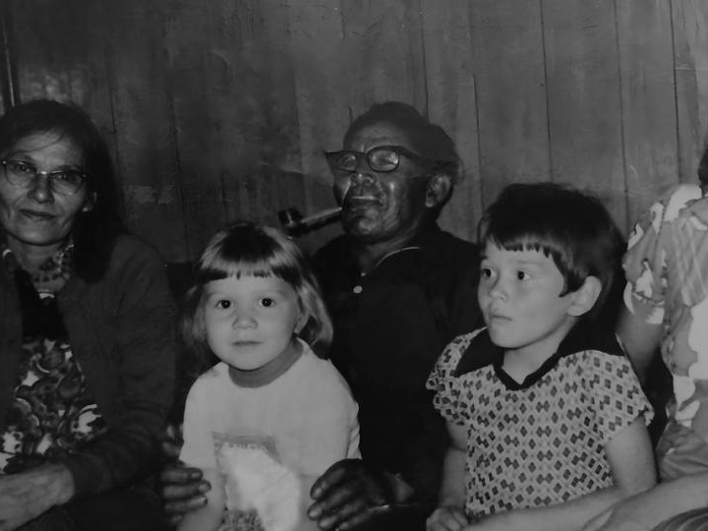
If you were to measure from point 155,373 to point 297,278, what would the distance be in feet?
1.06

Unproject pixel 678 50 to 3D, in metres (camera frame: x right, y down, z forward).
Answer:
(0.52, -0.35, 1.45)

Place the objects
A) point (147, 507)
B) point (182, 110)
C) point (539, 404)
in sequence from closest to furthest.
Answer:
point (539, 404) < point (147, 507) < point (182, 110)

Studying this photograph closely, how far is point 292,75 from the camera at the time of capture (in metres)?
1.87

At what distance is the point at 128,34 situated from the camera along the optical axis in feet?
6.51

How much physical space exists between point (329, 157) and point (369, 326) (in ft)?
1.20

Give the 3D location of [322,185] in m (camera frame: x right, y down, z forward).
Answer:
(-0.07, -0.17, 1.91)

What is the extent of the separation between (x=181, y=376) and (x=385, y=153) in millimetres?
562

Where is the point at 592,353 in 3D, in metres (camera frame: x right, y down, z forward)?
(0.33, 0.12, 1.27)

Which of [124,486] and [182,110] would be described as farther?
[182,110]

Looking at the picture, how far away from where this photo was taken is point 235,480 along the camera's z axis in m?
1.51

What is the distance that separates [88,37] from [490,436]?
1272mm

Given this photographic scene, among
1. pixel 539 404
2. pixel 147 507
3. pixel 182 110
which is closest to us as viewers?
pixel 539 404

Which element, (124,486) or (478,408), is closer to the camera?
(478,408)

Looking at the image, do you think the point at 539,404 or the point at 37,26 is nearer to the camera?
the point at 539,404

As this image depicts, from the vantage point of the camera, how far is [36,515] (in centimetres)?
152

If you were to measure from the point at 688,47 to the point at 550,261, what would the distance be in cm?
45

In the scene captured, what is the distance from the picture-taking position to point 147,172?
6.70 feet

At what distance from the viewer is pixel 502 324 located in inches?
50.9

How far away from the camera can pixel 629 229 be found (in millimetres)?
1593

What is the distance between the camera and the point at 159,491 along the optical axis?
1.57 m

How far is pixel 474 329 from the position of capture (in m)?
1.58

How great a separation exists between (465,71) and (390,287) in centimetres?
42
